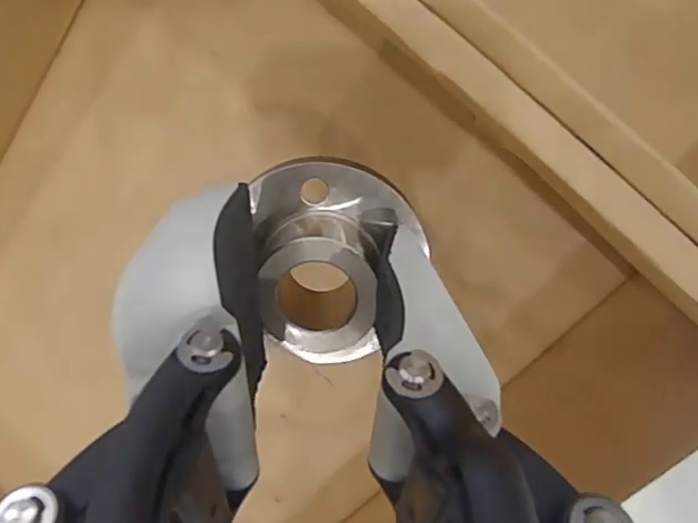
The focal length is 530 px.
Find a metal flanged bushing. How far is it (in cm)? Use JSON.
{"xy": [325, 220], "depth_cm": 12.5}
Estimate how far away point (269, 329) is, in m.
0.13
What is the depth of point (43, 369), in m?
0.23
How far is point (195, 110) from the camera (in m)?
0.18
